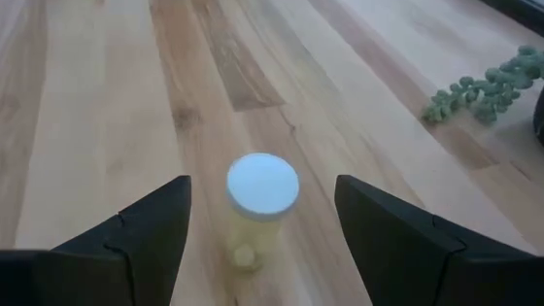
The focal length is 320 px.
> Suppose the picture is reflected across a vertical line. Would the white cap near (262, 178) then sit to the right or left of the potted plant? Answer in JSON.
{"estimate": "right"}
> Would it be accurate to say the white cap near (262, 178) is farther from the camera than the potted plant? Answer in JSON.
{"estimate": "no"}
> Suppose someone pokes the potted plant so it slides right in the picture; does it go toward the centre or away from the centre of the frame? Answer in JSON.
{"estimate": "away from the centre"}
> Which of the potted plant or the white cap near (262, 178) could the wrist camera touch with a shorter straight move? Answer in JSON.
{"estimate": "the white cap"}
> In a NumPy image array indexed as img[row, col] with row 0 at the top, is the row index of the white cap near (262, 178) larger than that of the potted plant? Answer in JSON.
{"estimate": "yes"}
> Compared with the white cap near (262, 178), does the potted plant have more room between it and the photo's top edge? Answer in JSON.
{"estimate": "no"}
